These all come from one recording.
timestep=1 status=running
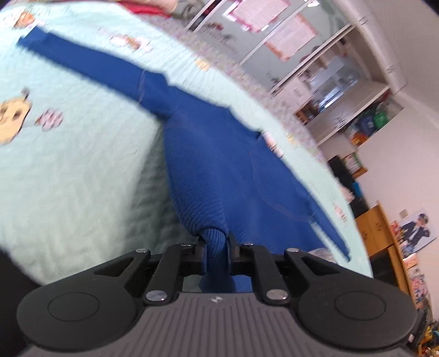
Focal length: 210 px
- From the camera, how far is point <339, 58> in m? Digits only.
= 2.27
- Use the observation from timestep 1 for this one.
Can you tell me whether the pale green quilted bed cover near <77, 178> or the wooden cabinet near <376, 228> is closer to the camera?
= pale green quilted bed cover
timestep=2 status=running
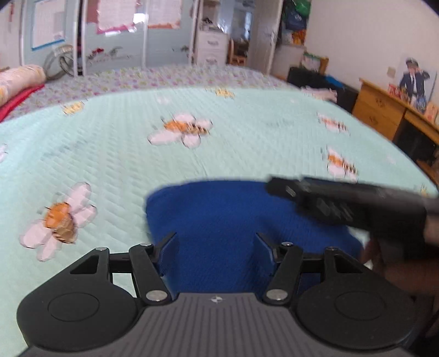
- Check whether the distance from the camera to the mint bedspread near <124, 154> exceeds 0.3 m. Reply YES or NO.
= YES
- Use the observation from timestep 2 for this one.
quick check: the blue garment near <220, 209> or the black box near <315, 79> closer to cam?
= blue garment
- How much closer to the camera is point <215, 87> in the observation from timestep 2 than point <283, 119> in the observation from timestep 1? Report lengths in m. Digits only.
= 0.38
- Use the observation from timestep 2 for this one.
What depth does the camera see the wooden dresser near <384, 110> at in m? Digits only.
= 1.00
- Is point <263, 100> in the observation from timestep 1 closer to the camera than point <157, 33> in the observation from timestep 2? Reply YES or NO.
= YES
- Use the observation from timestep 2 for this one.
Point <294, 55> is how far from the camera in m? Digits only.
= 2.16
